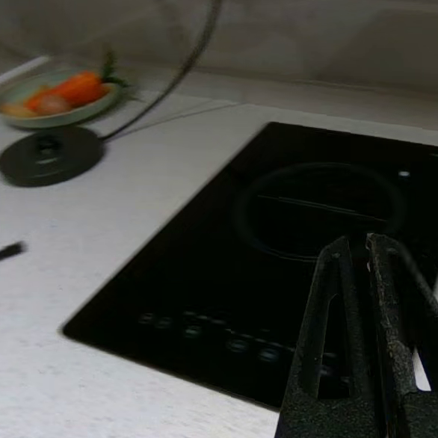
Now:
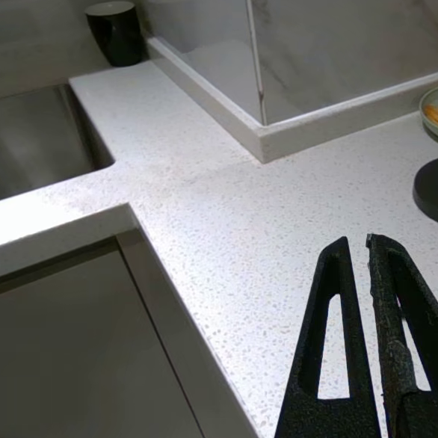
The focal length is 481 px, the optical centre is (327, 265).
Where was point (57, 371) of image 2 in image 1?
out of view
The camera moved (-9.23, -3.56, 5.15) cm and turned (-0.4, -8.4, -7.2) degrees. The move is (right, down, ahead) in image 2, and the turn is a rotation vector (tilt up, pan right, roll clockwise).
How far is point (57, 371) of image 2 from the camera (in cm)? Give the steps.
Same point in image 1: out of view, so can't triangulate
Estimated depth ~ 70.0 cm
